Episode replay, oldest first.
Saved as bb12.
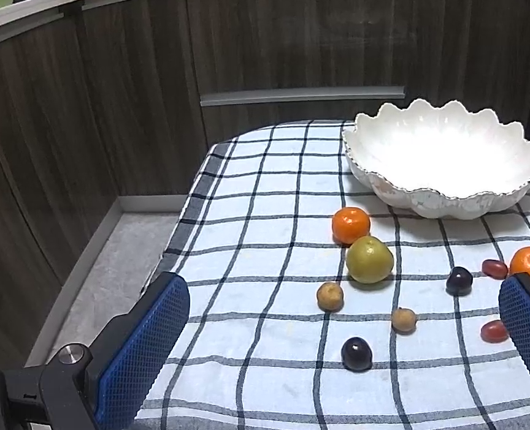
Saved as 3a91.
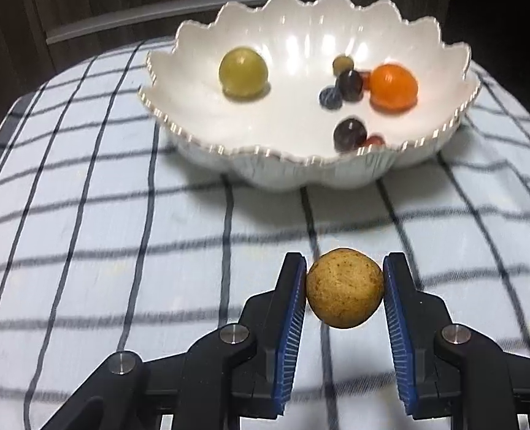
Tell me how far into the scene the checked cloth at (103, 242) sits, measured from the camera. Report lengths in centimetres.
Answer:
~26.3cm
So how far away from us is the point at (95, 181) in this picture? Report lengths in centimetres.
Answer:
~30.3cm
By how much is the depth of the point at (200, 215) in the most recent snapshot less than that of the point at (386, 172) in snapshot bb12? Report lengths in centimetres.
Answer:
25.0cm
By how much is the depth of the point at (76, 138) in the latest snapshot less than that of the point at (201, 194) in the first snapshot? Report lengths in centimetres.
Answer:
19.0cm
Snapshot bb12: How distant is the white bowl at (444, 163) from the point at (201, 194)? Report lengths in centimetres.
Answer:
~36.6cm
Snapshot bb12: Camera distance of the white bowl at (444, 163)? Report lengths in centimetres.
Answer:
~52.7cm
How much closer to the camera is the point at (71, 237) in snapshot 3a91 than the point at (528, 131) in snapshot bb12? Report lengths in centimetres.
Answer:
65.3cm
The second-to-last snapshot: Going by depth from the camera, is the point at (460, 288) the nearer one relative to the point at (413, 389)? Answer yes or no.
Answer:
No
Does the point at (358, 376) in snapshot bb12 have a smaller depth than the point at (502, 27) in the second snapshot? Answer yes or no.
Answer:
Yes
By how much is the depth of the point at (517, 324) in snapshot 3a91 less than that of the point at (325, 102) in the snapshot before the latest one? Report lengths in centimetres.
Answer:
81.0cm
